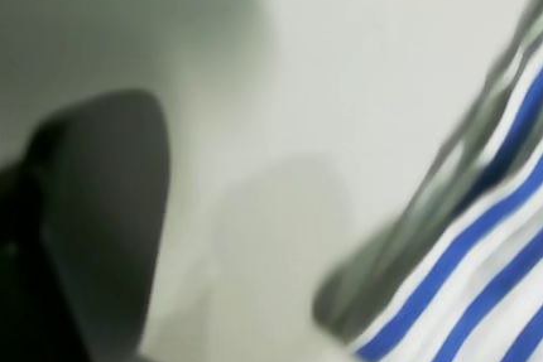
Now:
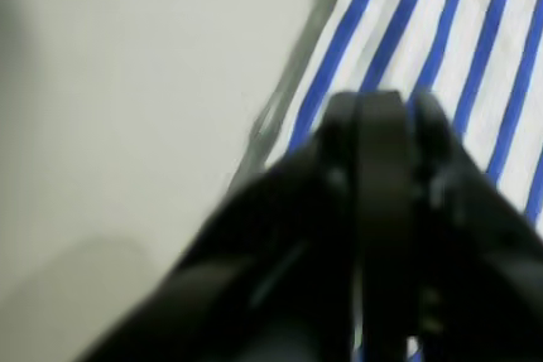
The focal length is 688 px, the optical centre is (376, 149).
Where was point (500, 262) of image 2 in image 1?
on the gripper
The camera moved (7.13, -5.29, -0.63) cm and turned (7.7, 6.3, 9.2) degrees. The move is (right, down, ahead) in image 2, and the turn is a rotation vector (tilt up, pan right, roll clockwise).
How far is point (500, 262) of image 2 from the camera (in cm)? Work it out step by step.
Match in image 1: it moves with the camera, so can't triangulate
Depth by eye: about 8.0 cm
